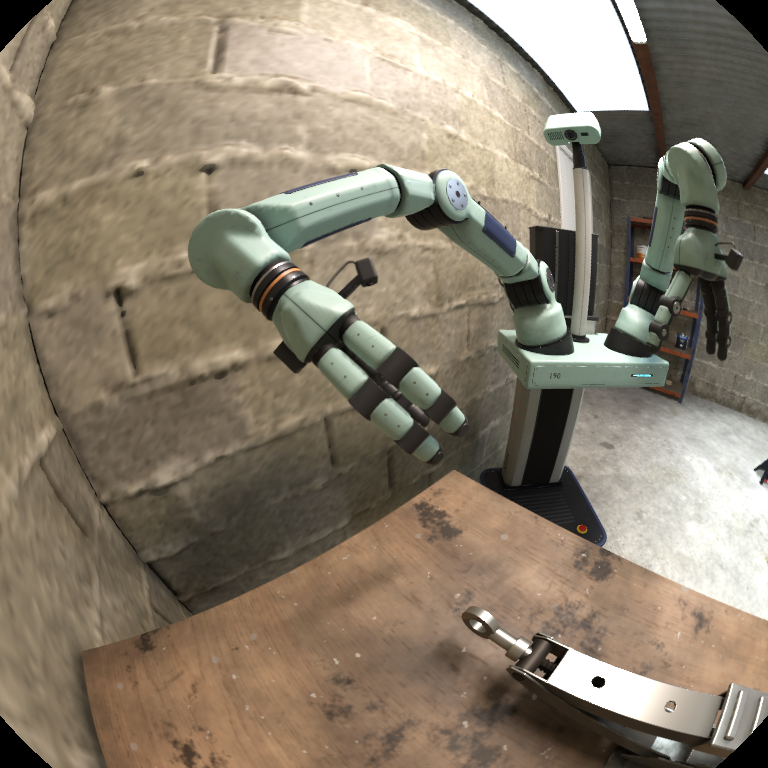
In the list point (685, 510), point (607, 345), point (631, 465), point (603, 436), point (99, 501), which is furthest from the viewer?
point (603, 436)

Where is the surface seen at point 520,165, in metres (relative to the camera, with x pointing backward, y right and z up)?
(-1.054, 0.626, 1.002)

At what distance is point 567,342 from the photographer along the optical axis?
70.7cm

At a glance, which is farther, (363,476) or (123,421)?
(363,476)

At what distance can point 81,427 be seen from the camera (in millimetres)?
388

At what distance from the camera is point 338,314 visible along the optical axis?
0.780 feet

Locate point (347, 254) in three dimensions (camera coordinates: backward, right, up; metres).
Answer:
(-0.689, -0.088, 0.312)

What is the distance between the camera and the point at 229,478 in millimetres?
647

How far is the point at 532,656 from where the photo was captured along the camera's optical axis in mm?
148

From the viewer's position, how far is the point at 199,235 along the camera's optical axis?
0.244 m

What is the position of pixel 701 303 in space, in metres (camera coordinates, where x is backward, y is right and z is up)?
(-1.714, 3.042, 0.771)

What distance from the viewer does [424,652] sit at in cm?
21.1

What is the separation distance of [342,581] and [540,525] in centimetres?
26.4

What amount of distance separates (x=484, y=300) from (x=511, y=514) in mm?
897

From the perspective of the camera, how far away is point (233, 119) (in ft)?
1.329

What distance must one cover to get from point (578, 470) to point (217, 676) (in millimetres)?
2013

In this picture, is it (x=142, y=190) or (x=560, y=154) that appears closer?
(x=142, y=190)

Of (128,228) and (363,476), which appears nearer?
(128,228)

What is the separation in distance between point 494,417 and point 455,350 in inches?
21.63

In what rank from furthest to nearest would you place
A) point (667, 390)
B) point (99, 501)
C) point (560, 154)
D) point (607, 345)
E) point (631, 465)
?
1. point (667, 390)
2. point (631, 465)
3. point (560, 154)
4. point (607, 345)
5. point (99, 501)

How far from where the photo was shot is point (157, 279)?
1.432 feet

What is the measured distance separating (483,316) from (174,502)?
1.173 metres

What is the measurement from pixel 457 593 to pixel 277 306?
348mm
